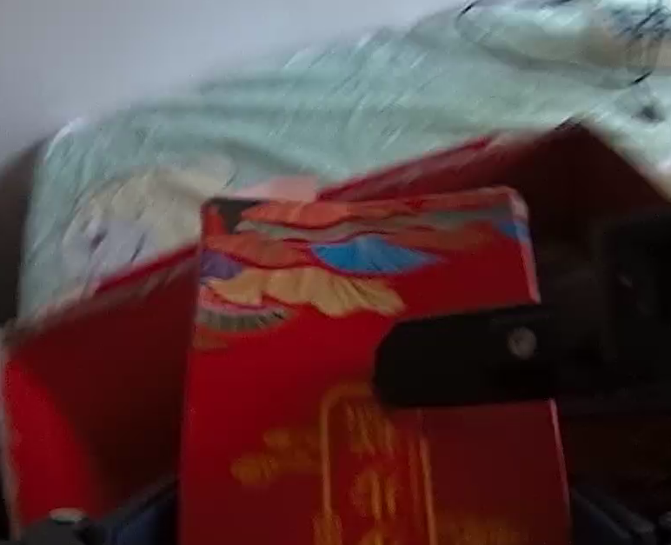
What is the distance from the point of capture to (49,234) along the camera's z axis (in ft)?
1.64

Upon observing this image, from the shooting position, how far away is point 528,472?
119mm

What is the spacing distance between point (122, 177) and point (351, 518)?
1.563 ft

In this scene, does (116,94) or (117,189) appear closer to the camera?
(117,189)

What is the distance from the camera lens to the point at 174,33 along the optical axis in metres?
0.60

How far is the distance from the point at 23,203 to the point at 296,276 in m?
0.61

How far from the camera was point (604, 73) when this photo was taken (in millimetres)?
568

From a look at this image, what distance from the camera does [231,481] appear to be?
12.3 centimetres

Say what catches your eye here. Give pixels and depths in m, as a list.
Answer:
- pale green bedspread (333, 114): 0.562 m

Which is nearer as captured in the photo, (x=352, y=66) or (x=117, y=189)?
(x=117, y=189)

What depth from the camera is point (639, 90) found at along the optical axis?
1.775ft

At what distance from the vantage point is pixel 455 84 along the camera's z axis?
575mm

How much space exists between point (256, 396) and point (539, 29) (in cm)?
62.4

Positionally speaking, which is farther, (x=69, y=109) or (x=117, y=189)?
(x=69, y=109)

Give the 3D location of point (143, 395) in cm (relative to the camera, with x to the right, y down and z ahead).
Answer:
(-9.2, 5.7, 29.9)

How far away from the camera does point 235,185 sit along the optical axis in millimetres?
506

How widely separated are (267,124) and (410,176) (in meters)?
0.31

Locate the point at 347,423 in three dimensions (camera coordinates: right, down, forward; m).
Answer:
(0.002, 0.030, 0.127)
